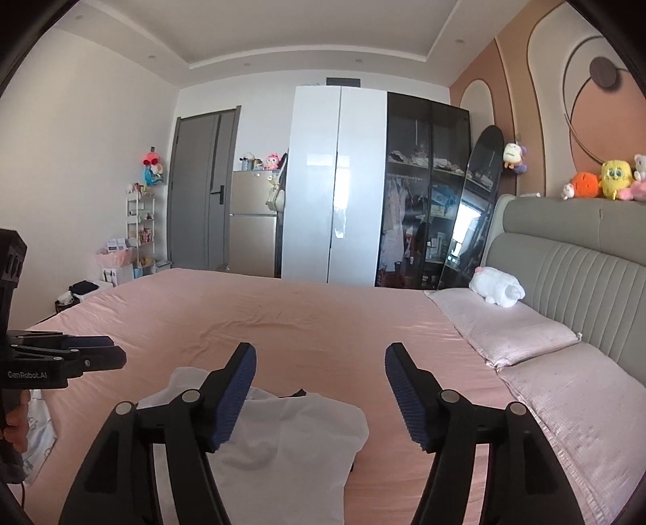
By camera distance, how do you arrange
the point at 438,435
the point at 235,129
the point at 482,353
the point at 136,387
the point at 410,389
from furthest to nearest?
the point at 235,129, the point at 482,353, the point at 136,387, the point at 410,389, the point at 438,435

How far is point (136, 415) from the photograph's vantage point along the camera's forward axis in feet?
0.209

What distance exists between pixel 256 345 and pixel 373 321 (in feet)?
1.346

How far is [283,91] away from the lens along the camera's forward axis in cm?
203.4

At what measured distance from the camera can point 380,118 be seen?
1.689m

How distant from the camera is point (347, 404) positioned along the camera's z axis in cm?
44.9

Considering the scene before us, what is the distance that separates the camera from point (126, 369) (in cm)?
43.3

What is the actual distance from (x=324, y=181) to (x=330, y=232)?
0.407 meters

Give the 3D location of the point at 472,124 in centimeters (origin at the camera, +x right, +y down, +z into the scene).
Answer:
(130.6, -141.9, 162.6)

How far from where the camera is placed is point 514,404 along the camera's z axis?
6.5 centimetres

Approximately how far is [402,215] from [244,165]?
1.466 meters

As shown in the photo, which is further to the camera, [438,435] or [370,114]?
[370,114]

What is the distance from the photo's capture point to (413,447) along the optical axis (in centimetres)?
34.0

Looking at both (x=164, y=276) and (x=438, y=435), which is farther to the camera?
(x=164, y=276)

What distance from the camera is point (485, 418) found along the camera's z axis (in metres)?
0.066

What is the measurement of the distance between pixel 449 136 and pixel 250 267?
2094mm

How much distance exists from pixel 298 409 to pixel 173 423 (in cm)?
40.8

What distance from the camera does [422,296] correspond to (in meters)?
1.179

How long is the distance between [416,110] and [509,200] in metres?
1.157

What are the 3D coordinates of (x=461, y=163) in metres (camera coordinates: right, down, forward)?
(1.167, -1.038, 1.757)

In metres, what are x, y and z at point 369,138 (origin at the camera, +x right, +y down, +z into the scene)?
(0.357, -1.157, 1.743)

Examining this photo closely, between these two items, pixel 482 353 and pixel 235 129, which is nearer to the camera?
pixel 482 353

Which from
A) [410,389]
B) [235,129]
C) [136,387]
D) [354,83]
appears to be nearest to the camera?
[410,389]
